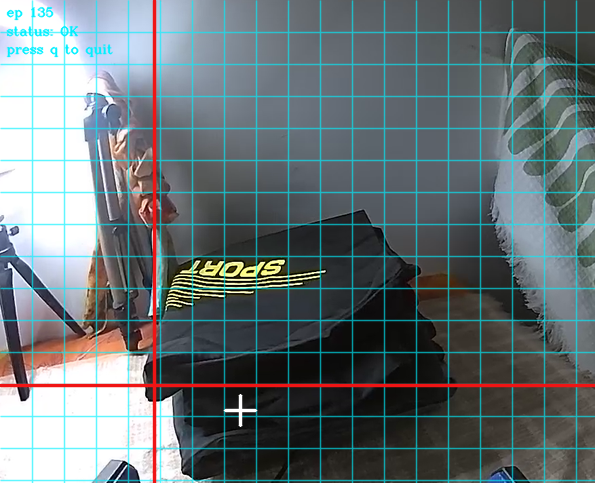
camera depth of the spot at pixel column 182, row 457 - 26.3 centimeters
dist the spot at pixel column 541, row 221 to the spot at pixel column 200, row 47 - 48.3 centimeters
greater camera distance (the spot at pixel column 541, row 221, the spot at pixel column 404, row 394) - the spot at pixel column 541, row 221
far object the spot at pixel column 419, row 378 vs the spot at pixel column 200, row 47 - the spot at pixel column 200, row 47
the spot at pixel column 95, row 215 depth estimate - 46.3 centimeters
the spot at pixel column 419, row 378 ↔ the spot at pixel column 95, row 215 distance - 39.7 centimeters
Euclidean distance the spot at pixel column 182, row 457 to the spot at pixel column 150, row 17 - 47.9 centimeters
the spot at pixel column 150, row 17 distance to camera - 44.1 centimeters
